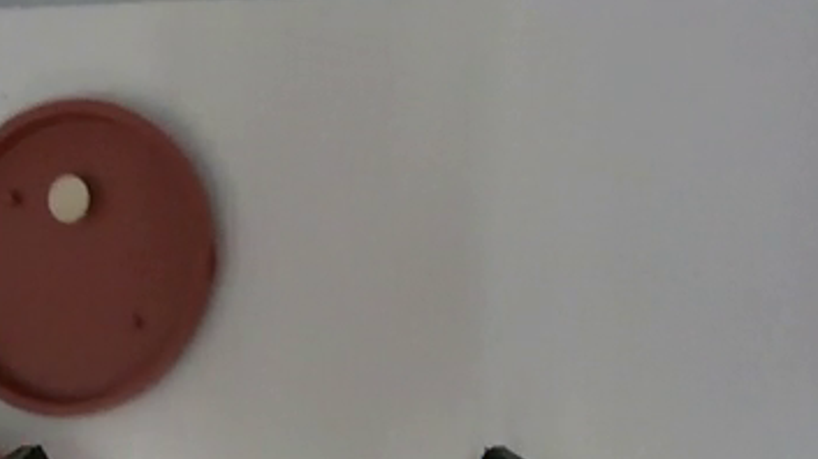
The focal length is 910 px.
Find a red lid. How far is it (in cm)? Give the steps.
Location: (77, 244)
Opposite edges: (75, 100), (75, 411)
Size in pixels = 411 - 100 = 311 px
Physical size ≈ 14.0 cm
Depth = focal length · physical size / size in pixels = 910 · 14.0 / 311 = 41.0 cm
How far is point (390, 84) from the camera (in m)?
0.377
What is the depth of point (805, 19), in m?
0.328
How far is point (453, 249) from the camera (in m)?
0.364
